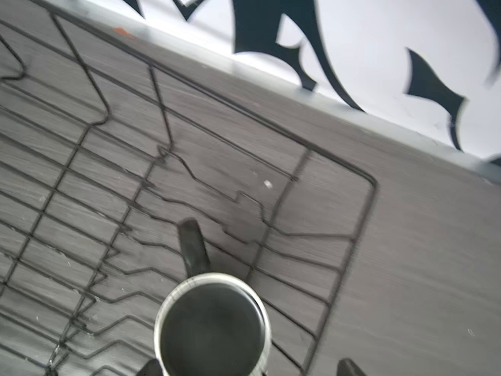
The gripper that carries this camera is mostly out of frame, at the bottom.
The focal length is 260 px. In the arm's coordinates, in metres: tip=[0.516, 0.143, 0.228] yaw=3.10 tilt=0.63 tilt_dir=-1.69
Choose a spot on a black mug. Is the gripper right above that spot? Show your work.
Black mug: at (213, 324)
Where the gripper would land: (248, 321)
Gap right in the picture: about -0.025 m
Gap up in the picture: about -0.002 m
Picture right, in the arm's axes = (cos(yaw), sin(yaw)) = (cos(3.10), sin(3.10)) = (-0.999, 0.042)
Picture up, in the arm's axes = (-sin(yaw), cos(yaw)) = (-0.042, -0.999)
Move = gap right * picture right + gap up * picture up = -0.025 * (-0.999, 0.042) + (-0.002) * (-0.042, -0.999) = (0.025, 0.001) m
Target = tip + move = (0.516, 0.143) + (0.025, 0.001) = (0.541, 0.144) m
Length of the move = sqrt(0.025^2 + 0.001^2) = 0.025 m
Lined up (within 0.02 m)? 0.025 >= 0.02, so no
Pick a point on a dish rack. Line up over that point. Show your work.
Dish rack: at (66, 145)
Where the gripper would land: (248, 321)
Gap right in the picture: about -0.211 m
Gap up in the picture: about 0.165 m
Picture right, in the arm's axes = (cos(yaw), sin(yaw)) = (cos(3.10), sin(3.10)) = (-0.999, 0.042)
Picture up, in the arm's axes = (-sin(yaw), cos(yaw)) = (-0.042, -0.999)
Move = gap right * picture right + gap up * picture up = -0.211 * (-0.999, 0.042) + 0.165 * (-0.042, -0.999) = (0.204, -0.174) m
Target = tip + move = (0.516, 0.143) + (0.204, -0.174) = (0.720, -0.031) m
Length of the move = sqrt(0.204^2 + (-0.174)^2) = 0.268 m
Lined up already (within 0.02 m)? 0.268 >= 0.02, so no
